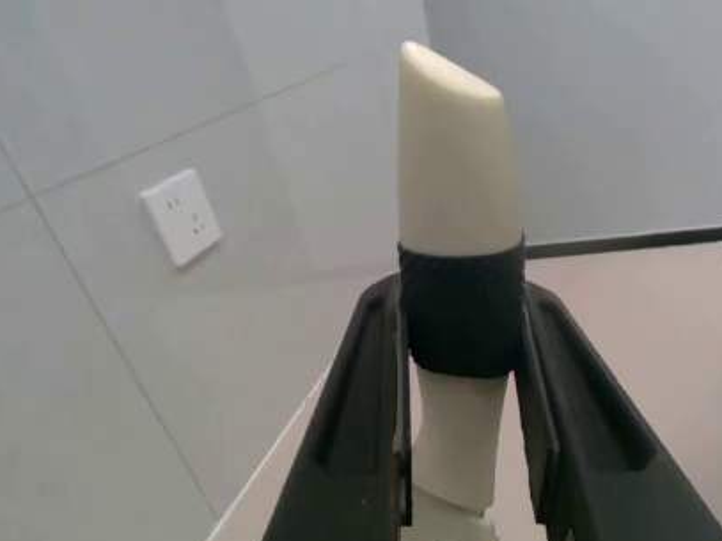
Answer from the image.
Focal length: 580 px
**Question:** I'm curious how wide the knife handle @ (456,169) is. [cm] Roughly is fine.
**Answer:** 2 centimetres

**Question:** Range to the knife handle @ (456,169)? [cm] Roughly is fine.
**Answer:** 9 centimetres

